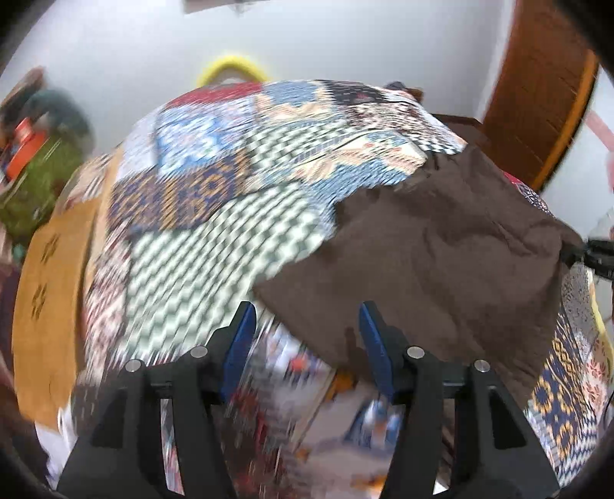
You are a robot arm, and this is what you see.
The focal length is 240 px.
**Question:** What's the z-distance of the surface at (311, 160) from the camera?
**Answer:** 33.7 centimeters

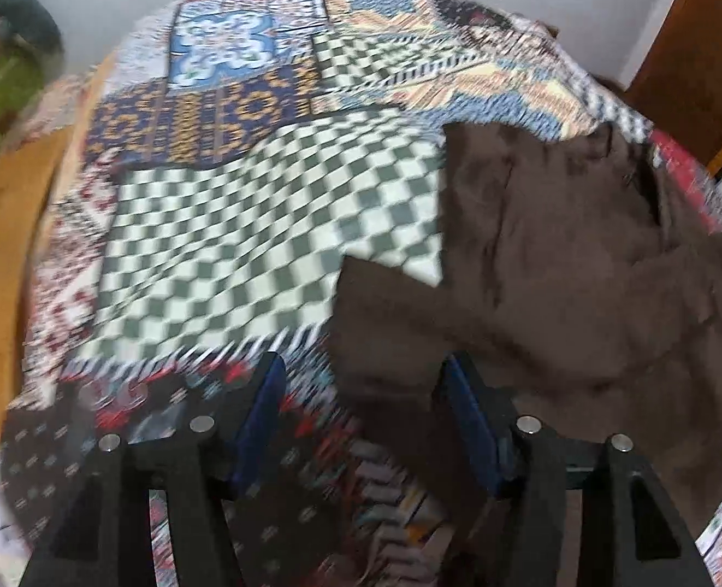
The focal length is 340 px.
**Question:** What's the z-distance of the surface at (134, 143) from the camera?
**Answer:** 24.4 centimeters

